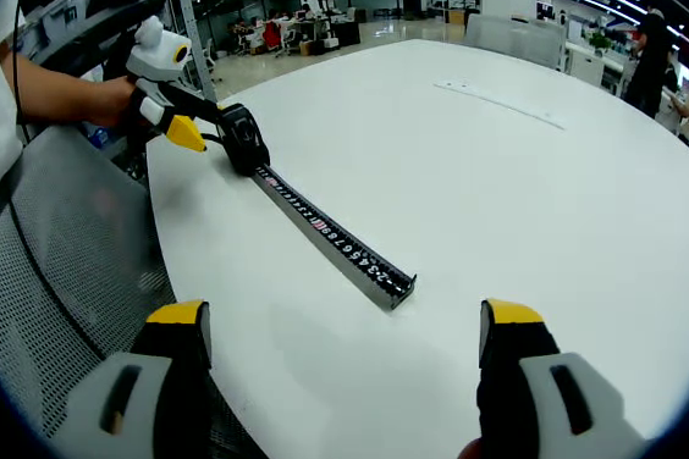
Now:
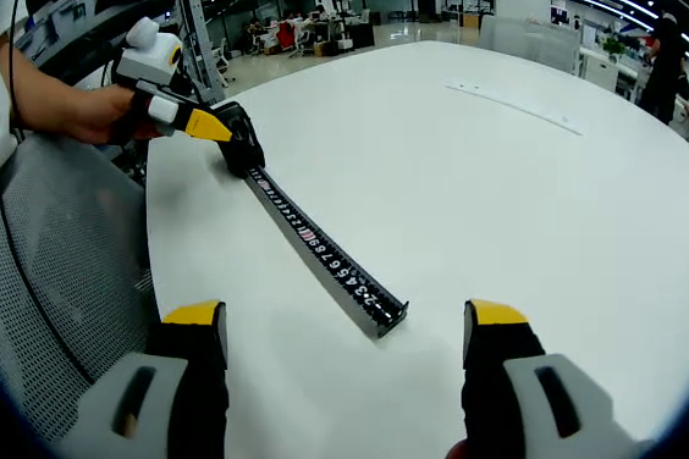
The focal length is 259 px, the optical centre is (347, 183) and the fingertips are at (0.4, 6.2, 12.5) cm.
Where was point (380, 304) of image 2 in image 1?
[391, 280]
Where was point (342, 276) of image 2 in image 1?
[355, 258]
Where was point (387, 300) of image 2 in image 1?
[397, 276]
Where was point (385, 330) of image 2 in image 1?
[397, 302]
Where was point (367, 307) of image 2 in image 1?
[379, 282]
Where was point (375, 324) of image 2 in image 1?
[388, 296]
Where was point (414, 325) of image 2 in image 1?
[421, 299]
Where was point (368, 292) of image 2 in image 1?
[379, 270]
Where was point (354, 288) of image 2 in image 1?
[367, 268]
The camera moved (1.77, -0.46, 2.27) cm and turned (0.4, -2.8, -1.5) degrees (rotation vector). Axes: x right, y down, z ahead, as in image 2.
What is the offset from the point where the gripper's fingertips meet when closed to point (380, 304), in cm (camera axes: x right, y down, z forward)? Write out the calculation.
Match in image 1: (391, 280)
Lens distortion: small
Corrected for the turn = (391, 280) rotated by (-0.4, 2.8, 1.5) degrees = (402, 284)
Parallax in x = 402 - 380 = 22 px
Pixels from centre = 402 - 347 = 55 px
Depth = (focal length * move right - pixels from centre * move ahead) / parallax = (259 * 1.77 - 55 * 2.27) / 22 = (458.43 - 124.85) / 22 = 333.58 / 22 = 15.2 cm
Right of the camera ≈ 2.1 cm
Down from the camera ≈ 7.8 cm
From the fingertips = (right, down, depth) - fingertips = (2.1, 7.8, 15.2) - (0.4, 6.2, 12.5) = (1.7, 1.6, 2.7) cm
Would closing now pinch that exact spot? no
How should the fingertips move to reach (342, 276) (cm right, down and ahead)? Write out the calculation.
Match in image 1: (355, 258)
Lens distortion: small
Corrected for the turn = (355, 258) rotated by (-0.4, 2.8, 1.5) degrees = (366, 261)
Parallax in x = 366 - 342 = 24 px
Pixels from centre = 366 - 347 = 19 px
Depth = (focal length * move right - pixels from centre * move ahead) / parallax = (259 * 1.77 - 19 * 2.27) / 24 = (458.43 - 43.13) / 24 = 415.3 / 24 = 17.3 cm
Right of the camera ≈ -0.3 cm
Down from the camera ≈ 6.5 cm
From the fingertips = (right, down, depth) - fingertips = (-0.3, 6.5, 17.3) - (0.4, 6.2, 12.5) = (-0.7, 0.3, 4.8) cm
Would closing now pinch that exact spot? no
